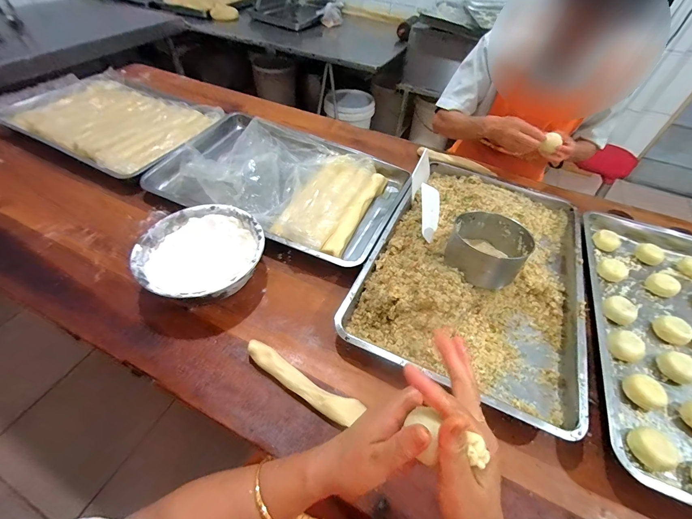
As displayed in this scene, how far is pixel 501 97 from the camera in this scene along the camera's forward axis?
866mm

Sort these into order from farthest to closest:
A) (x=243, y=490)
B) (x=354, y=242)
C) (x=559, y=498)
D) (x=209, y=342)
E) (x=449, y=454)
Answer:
(x=354, y=242), (x=209, y=342), (x=559, y=498), (x=243, y=490), (x=449, y=454)

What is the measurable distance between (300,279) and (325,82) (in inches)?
58.90

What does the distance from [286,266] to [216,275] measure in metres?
0.155

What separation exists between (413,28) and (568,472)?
1.873 m

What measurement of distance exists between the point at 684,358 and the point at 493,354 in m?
0.314

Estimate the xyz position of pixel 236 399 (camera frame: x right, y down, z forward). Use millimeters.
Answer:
(-169, 217, 475)

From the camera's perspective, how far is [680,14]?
1417 millimetres

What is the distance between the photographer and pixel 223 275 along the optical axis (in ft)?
1.789

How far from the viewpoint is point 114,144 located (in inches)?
34.88

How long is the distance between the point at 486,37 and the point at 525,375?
82.3 cm

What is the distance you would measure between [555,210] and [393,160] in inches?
18.41

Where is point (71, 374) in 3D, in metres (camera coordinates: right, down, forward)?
(-0.985, 0.413, 1.105)

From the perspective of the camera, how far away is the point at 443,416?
0.251 m

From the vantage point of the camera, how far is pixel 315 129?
1036 mm

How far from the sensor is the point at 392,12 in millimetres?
2043

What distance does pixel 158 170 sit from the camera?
79.6 centimetres

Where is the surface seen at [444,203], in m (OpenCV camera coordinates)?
(0.231, -0.131, 0.722)

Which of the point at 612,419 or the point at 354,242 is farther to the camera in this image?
the point at 354,242

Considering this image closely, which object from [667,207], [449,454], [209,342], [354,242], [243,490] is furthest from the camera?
[667,207]

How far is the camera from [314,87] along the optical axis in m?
2.251

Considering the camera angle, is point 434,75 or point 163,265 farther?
point 434,75

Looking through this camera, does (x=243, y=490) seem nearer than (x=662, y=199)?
Yes
